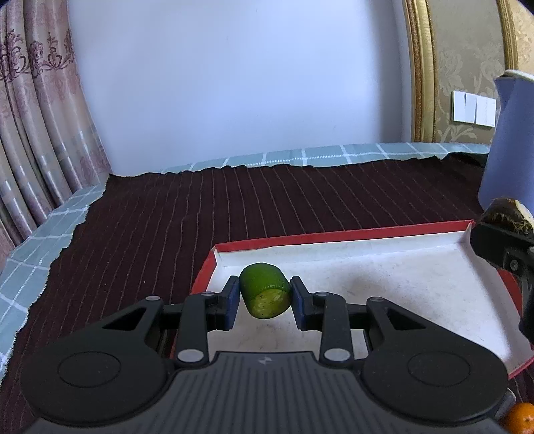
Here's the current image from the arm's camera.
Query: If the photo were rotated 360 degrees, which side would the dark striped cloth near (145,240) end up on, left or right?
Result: left
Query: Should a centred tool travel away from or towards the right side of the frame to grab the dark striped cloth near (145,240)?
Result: away from
